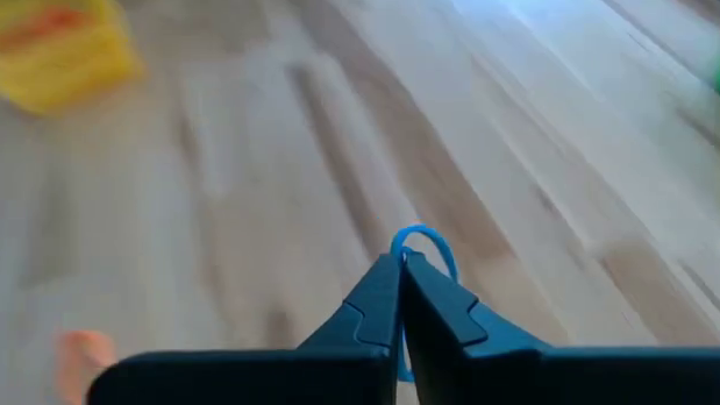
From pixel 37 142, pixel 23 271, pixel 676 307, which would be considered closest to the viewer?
pixel 676 307

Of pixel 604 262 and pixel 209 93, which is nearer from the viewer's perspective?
pixel 604 262

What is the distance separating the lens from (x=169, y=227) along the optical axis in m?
0.259

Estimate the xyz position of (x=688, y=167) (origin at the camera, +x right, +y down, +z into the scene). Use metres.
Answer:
(0.231, -0.025, 0.259)

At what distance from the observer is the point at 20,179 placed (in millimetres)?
287

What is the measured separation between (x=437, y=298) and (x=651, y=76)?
0.345 metres

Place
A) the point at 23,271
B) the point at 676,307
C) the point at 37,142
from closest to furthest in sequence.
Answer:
the point at 676,307, the point at 23,271, the point at 37,142

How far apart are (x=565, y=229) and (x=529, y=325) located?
7.0 cm

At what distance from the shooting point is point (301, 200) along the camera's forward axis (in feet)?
0.865

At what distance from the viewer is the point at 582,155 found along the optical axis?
0.270 meters

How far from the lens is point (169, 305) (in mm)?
231

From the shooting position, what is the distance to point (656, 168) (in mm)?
260

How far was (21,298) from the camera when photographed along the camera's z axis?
239mm

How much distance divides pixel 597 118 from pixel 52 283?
399 mm

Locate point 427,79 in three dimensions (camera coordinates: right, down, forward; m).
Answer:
(0.057, -0.103, 0.317)

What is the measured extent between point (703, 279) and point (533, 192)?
0.108m

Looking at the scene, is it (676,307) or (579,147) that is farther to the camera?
(579,147)

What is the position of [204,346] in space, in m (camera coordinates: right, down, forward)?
(-0.089, 0.083, 0.217)

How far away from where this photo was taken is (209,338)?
0.720ft

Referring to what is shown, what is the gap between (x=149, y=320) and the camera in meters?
0.227

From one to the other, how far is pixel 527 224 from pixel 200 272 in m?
0.213

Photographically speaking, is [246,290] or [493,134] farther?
[493,134]

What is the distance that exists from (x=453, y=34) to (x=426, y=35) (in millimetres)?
24
